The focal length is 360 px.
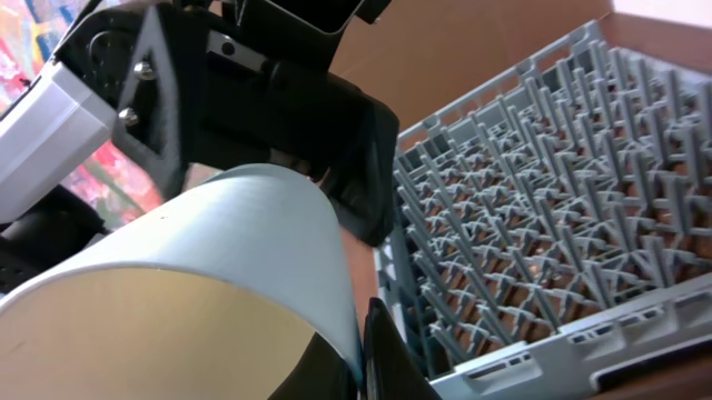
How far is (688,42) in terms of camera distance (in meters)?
0.581

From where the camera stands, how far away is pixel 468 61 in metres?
0.820

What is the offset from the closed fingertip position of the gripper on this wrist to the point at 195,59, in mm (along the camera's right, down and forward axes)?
(-57, -85, 36)

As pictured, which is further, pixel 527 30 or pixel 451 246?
pixel 527 30

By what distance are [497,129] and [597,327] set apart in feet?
1.534

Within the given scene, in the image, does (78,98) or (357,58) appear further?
(357,58)

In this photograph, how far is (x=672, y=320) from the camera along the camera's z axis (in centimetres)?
28.6

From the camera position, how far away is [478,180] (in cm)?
60.7

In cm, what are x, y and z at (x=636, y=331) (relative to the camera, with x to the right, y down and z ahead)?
(23.4, 11.0, 29.4)

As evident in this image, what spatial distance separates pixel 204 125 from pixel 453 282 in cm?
42.0

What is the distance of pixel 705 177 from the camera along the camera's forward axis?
39.9cm

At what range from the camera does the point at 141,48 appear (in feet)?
0.448

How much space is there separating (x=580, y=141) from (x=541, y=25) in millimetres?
390

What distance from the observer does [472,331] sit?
0.426m

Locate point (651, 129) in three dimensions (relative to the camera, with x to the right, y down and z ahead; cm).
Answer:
(38.9, -9.0, 46.6)

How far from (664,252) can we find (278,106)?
0.411 meters

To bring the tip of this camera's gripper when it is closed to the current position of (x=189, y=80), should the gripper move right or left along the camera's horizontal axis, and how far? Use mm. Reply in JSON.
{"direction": "left", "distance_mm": 56}

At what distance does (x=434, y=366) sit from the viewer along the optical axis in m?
0.431

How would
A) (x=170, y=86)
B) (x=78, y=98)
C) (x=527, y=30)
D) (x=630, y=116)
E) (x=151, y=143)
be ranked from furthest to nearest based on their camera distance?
(x=527, y=30) > (x=630, y=116) > (x=78, y=98) > (x=151, y=143) > (x=170, y=86)

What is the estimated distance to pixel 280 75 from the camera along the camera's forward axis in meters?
0.170

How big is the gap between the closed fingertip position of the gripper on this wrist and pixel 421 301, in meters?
0.437

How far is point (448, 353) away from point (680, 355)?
210 mm

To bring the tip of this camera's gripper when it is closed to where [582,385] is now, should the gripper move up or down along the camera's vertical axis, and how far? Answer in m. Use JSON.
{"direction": "down", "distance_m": 0.134}

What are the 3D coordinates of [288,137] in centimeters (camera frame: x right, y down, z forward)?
(-3.4, -3.2, 19.0)

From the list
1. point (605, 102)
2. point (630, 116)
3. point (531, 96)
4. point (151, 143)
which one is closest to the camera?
point (151, 143)

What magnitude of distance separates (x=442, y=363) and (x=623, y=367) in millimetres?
181

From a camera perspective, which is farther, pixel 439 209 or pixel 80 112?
pixel 439 209
